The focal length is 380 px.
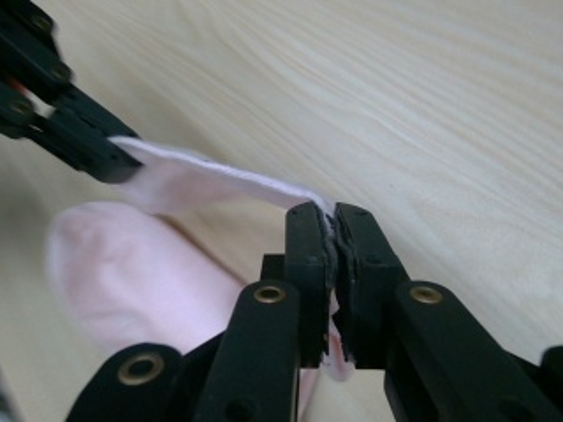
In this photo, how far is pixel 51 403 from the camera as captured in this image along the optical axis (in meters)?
0.218

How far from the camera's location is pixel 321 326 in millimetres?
77

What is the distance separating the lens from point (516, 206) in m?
0.200

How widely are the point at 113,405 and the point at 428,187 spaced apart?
19.9 cm

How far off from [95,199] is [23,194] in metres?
0.062

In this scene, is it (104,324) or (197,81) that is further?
(197,81)

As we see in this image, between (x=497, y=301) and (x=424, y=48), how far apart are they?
165 millimetres

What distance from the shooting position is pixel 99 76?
30.5cm

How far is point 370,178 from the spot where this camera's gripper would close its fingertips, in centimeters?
12.1

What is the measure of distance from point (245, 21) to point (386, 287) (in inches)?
10.79

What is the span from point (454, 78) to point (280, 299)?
0.731 ft

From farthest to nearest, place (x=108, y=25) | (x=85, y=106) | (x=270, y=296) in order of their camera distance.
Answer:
(x=108, y=25) → (x=85, y=106) → (x=270, y=296)

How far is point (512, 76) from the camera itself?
22.8 cm

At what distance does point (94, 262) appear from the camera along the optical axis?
24.4 centimetres

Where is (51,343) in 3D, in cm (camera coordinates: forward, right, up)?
(23.1, -13.7, -7.9)

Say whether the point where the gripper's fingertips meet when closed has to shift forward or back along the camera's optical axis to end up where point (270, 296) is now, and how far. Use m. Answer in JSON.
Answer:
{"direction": "back", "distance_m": 0.041}

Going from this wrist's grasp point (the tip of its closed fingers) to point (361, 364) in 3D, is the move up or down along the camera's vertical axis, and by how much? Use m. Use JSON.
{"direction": "down", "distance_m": 0.025}

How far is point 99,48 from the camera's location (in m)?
0.317

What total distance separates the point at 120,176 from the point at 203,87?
0.431ft

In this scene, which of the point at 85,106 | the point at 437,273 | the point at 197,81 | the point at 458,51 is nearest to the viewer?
the point at 85,106

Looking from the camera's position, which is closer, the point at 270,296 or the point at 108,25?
the point at 270,296

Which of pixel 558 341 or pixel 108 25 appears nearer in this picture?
pixel 558 341

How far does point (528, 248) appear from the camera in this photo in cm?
19.1

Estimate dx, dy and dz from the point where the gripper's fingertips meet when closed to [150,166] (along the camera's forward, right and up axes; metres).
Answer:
(0.057, -0.069, 0.026)

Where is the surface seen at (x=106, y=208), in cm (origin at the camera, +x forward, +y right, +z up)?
(25.7, -11.6, 0.2)

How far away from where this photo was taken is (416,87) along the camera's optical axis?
23.9 centimetres

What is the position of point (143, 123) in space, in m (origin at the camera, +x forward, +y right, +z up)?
(0.277, -0.099, 0.063)
